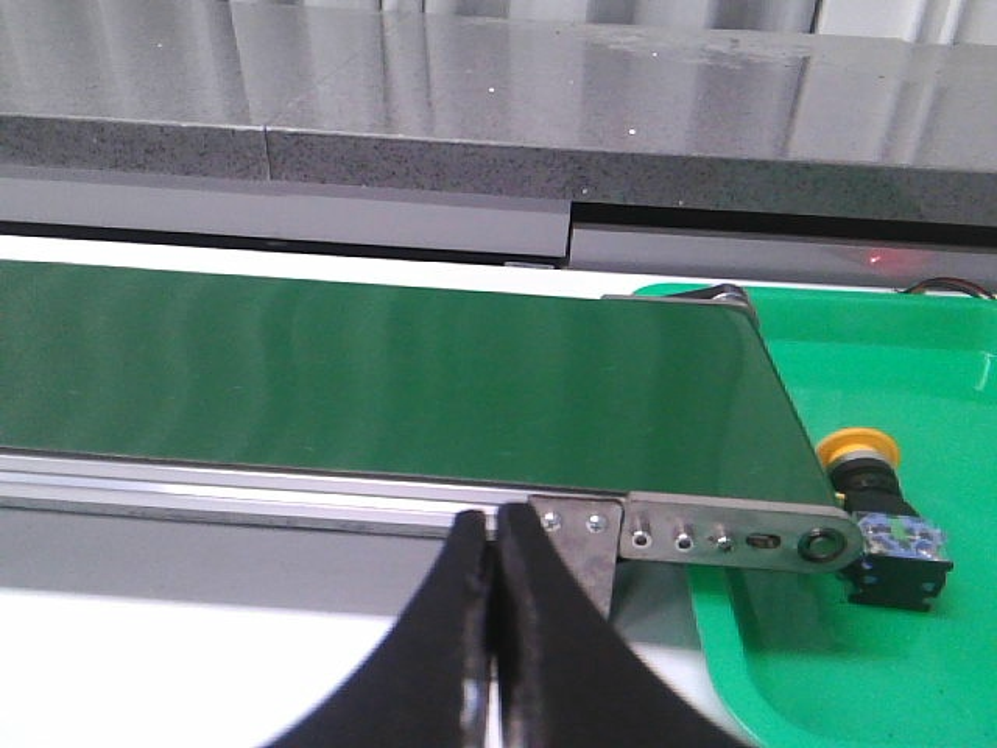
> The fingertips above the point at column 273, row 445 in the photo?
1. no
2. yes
1
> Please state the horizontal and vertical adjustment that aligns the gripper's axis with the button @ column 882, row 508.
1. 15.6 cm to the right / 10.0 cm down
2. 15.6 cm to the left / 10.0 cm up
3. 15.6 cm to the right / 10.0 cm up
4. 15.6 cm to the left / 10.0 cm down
1
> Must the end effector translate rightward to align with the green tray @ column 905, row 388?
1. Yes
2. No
1
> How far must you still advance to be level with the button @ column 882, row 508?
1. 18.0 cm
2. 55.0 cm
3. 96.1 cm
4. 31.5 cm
1
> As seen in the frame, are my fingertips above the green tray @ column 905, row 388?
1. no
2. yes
1
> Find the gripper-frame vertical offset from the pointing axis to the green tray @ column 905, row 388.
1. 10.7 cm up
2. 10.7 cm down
2
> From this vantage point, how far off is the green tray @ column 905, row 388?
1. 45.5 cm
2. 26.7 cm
1
